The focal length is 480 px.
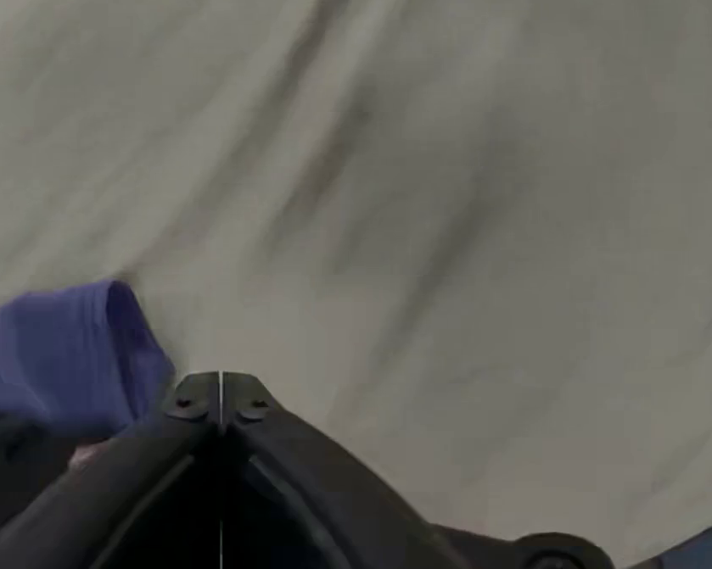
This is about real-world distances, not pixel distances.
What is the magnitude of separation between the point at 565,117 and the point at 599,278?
92mm

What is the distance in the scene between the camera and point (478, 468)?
0.23m

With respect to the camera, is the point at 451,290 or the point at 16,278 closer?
the point at 451,290

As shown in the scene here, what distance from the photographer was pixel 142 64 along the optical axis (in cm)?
32.5

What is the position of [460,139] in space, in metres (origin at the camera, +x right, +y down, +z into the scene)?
(0.062, -0.078, 0.265)

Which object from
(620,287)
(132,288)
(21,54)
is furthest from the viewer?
(21,54)

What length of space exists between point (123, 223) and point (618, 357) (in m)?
0.30

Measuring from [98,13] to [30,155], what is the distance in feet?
0.52

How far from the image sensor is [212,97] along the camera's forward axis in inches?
11.94

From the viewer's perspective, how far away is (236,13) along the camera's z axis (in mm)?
318

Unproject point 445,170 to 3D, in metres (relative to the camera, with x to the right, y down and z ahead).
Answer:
(0.051, -0.061, 0.263)

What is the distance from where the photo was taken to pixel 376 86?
28.2 cm

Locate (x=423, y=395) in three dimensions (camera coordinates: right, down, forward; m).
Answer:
(0.035, 0.055, 0.241)

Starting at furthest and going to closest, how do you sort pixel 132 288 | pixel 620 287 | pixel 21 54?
pixel 21 54
pixel 132 288
pixel 620 287

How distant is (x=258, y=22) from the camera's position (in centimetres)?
31.1

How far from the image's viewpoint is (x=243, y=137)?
29.0 centimetres

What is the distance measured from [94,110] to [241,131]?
14.2 centimetres

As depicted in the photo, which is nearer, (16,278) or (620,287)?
(620,287)

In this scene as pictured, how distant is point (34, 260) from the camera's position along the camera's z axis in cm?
30.2

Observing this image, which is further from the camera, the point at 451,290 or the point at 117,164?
the point at 117,164

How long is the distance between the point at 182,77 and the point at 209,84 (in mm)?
27

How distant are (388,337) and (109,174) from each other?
0.735 ft

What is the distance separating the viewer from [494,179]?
0.26 m
